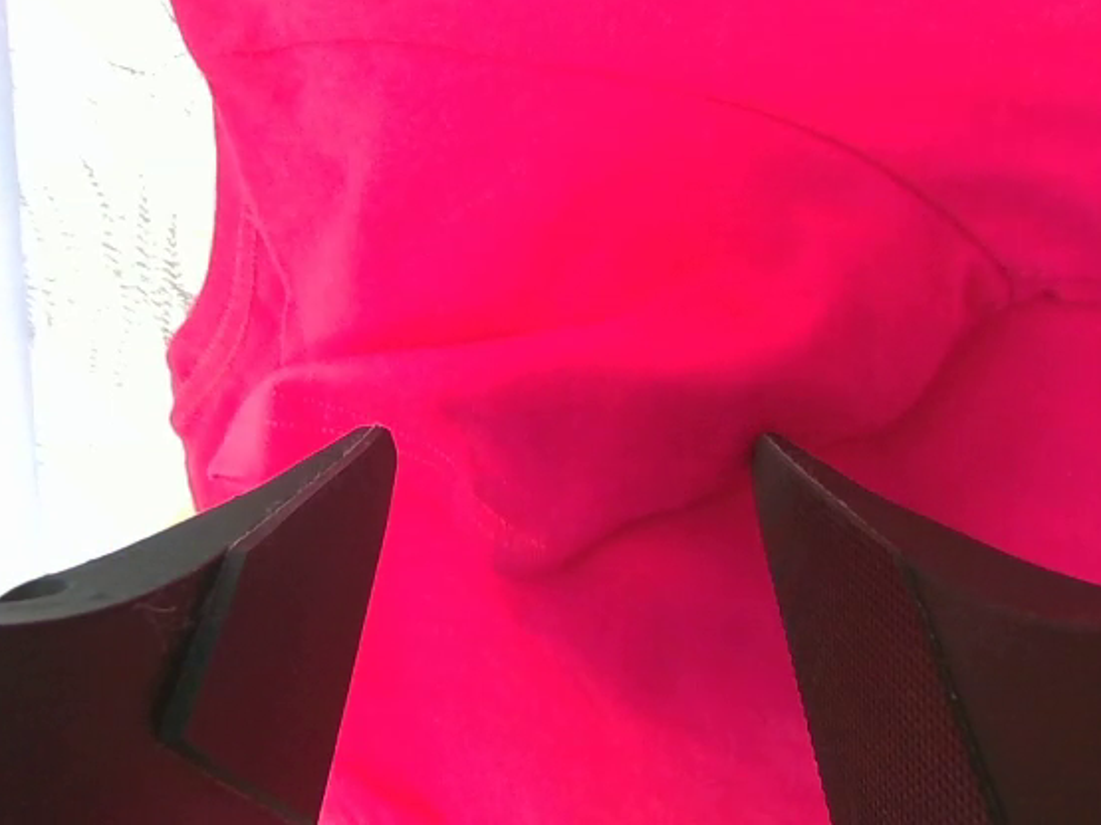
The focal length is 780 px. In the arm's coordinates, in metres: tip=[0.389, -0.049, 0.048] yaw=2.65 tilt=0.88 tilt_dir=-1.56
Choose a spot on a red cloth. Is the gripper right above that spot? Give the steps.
Red cloth: at (621, 175)
Where the gripper would land: (595, 438)
Error right in the picture ≈ -0.002 m
Error up in the picture ≈ 0.053 m
Picture right, in the arm's axes = (cos(yaw), sin(yaw)) = (cos(2.65), sin(2.65)) = (-0.882, 0.472)
Picture up, in the arm's axes = (-sin(yaw), cos(yaw)) = (-0.472, -0.882)
Move = error right × picture right + error up × picture up = -0.002 × (-0.882, 0.472) + 0.053 × (-0.472, -0.882) = (-0.023, -0.048) m
Target = tip + move = (0.389, -0.049) + (-0.023, -0.048) = (0.366, -0.097) m
Distance to move = √((-0.023)² + (-0.048)²) = 0.053 m
Lined up (within 0.02 m)? 0.053 ≥ 0.02, so no
